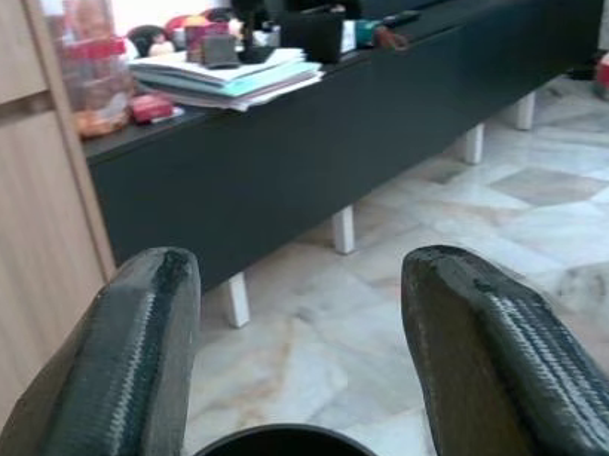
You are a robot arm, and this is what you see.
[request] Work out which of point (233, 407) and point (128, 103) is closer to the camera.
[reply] point (128, 103)
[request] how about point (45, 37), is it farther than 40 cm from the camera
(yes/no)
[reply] yes
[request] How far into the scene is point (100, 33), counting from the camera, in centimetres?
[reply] 95.9
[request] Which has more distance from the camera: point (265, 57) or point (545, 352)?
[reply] point (265, 57)
